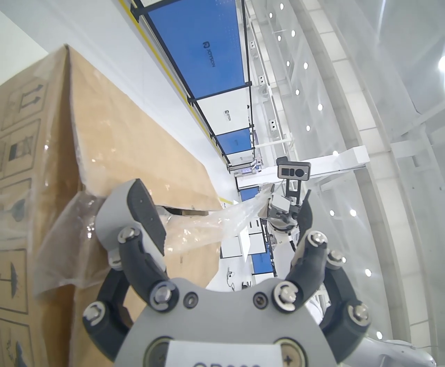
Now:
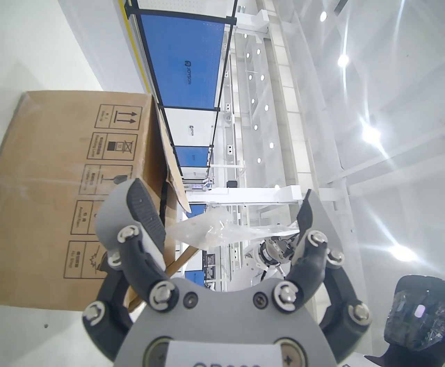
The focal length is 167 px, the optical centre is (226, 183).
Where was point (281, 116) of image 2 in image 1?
[325, 70]
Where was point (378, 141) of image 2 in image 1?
out of view
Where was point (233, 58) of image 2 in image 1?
[255, 25]
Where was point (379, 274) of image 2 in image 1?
out of view
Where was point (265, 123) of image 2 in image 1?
[307, 84]
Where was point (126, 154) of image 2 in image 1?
[25, 159]
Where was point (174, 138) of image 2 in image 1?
[213, 129]
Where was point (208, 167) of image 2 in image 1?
[253, 149]
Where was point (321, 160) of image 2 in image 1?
[388, 109]
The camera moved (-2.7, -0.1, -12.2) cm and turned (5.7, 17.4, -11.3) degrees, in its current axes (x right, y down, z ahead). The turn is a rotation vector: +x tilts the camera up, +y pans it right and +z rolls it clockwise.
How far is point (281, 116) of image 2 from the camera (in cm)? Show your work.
In image 1: (325, 70)
Lens distortion: too large to triangulate
Depth by eye: about 627.6 cm
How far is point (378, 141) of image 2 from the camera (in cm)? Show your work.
In image 1: out of view, so can't triangulate
Depth by eye: about 388.8 cm
